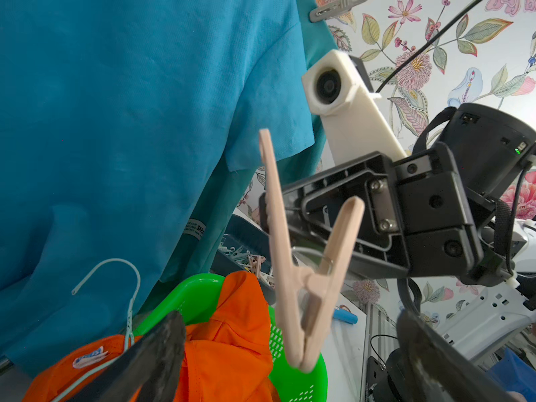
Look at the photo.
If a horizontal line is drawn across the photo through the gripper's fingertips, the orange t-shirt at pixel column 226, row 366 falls below it.
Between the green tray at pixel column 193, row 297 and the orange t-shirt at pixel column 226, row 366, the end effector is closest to the orange t-shirt.
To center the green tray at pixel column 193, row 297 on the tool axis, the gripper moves 160mm to the left and 216mm down.
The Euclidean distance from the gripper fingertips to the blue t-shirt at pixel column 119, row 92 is 277mm.
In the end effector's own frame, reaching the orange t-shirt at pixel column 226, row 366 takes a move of 90mm to the left, 247mm down and 115mm forward.
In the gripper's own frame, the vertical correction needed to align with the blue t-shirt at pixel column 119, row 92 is 72mm up.
